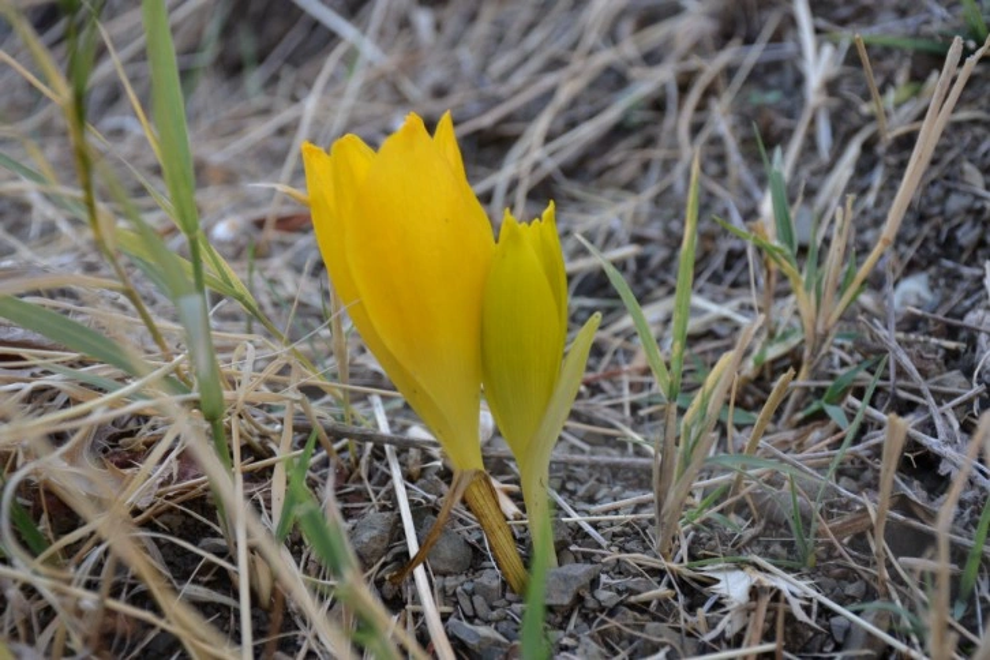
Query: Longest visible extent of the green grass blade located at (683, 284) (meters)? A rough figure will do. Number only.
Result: 0.04
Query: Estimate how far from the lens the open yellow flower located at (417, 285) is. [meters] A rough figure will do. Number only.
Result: 0.20
